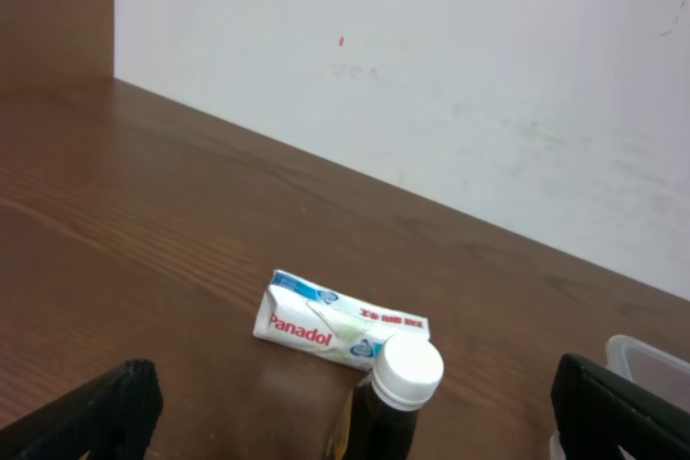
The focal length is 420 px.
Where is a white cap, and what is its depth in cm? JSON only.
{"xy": [408, 371], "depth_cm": 18.3}
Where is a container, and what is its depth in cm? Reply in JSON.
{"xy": [682, 383], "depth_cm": 26.1}
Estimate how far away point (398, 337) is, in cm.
19.6
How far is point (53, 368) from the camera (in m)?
0.25
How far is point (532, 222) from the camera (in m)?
0.60
